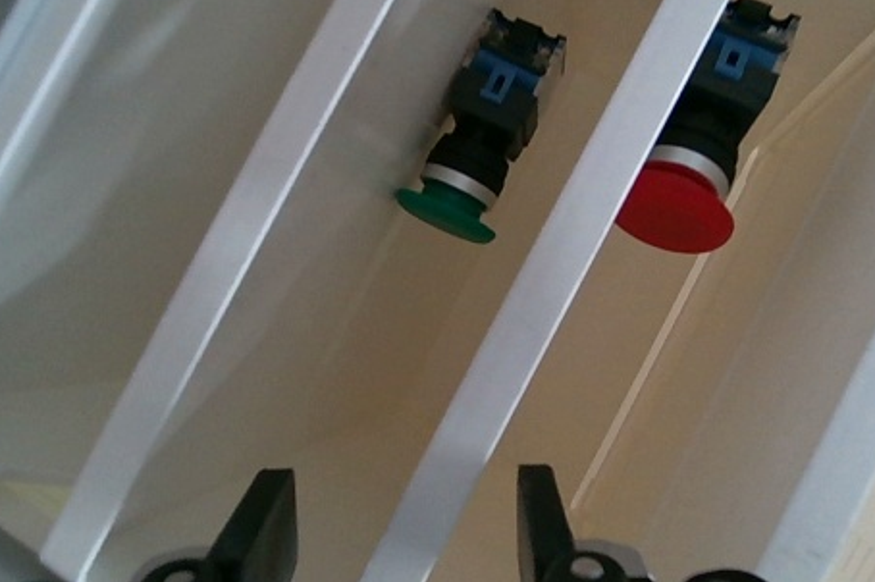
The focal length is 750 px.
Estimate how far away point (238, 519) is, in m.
0.136
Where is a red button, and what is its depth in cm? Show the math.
Pixel: (673, 211)
Edge pixels: (663, 247), (699, 174)
Apparent span = √((699 - 663)² + (247 - 174)²) = 81 px
True span ≈ 2.4 cm
Distance = focal length · true span / apparent span = 750 · 2.4 / 81 = 22.2 cm
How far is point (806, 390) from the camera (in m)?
0.165
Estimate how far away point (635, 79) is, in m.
0.155
